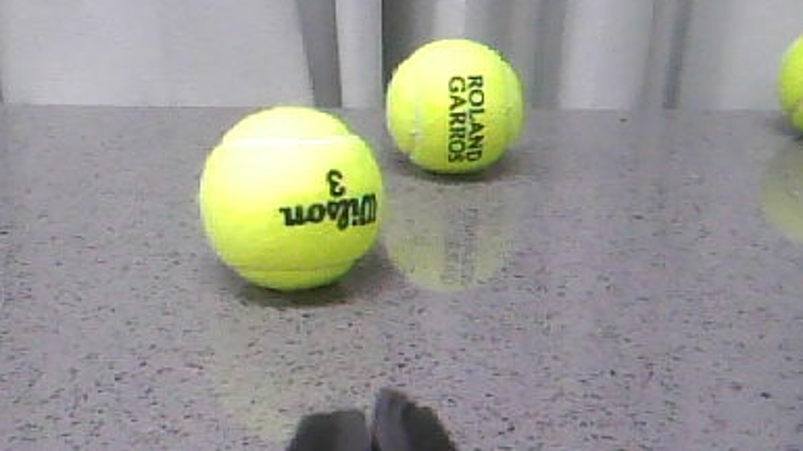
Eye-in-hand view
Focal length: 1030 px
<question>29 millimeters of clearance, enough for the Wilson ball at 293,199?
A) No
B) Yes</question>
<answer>A)</answer>
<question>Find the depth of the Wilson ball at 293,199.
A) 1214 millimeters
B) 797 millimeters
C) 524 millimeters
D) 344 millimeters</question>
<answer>D)</answer>
